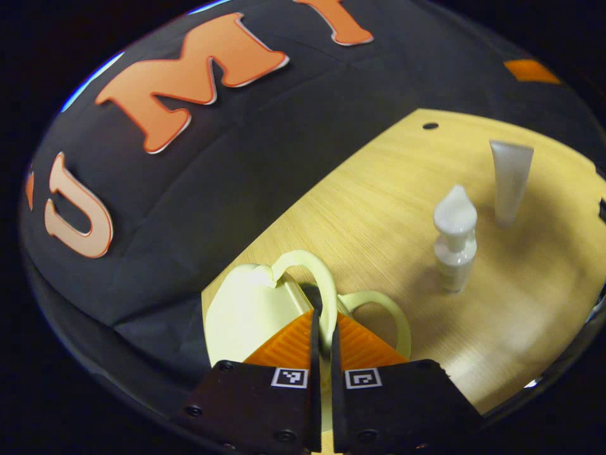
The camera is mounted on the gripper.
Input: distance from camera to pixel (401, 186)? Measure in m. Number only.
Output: 0.359
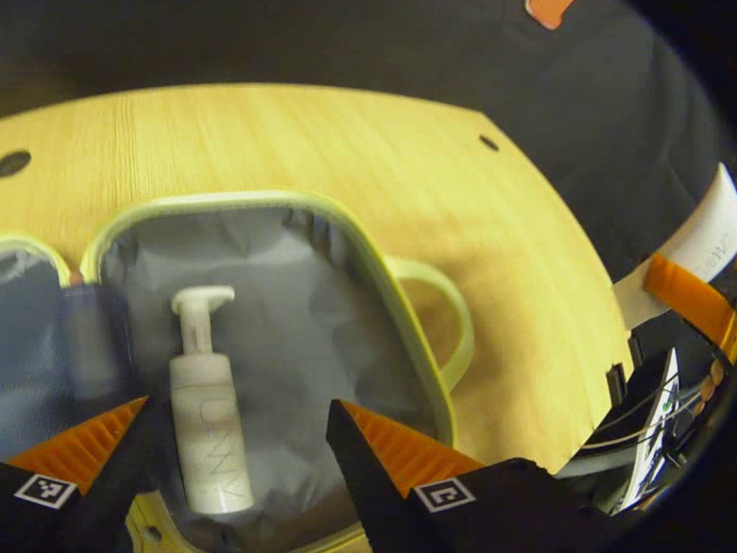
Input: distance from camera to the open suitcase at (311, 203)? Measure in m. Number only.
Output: 0.290
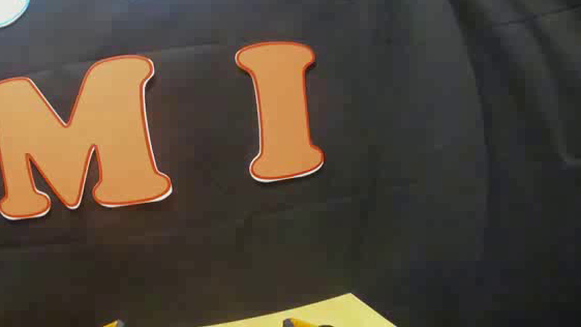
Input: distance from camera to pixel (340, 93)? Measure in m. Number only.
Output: 0.685
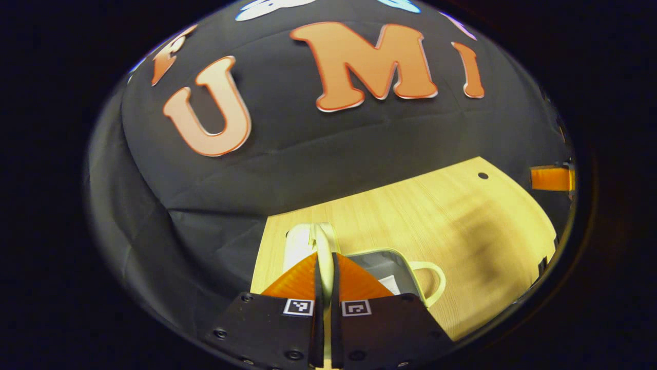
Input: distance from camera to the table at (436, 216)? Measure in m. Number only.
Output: 0.489
